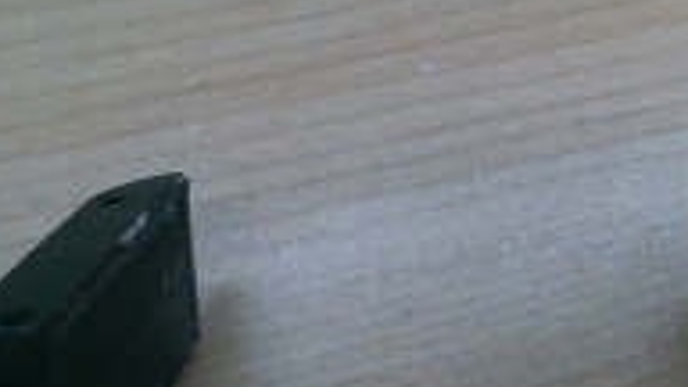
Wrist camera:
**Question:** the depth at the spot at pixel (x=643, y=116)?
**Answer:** 11.8 centimetres.

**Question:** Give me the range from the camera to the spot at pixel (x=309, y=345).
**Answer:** 10.4 centimetres.

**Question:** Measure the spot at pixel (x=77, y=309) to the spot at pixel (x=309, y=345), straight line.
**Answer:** 4.3 centimetres.

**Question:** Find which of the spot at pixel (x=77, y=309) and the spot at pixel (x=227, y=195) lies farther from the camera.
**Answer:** The spot at pixel (x=227, y=195).

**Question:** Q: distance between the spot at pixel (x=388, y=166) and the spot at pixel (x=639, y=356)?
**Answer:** 4.4 centimetres.

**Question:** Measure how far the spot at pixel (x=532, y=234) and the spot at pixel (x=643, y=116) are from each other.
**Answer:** 2.8 centimetres.

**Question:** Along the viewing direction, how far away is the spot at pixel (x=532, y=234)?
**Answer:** 11.0 centimetres.

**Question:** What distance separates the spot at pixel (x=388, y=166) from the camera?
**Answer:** 11.7 centimetres.

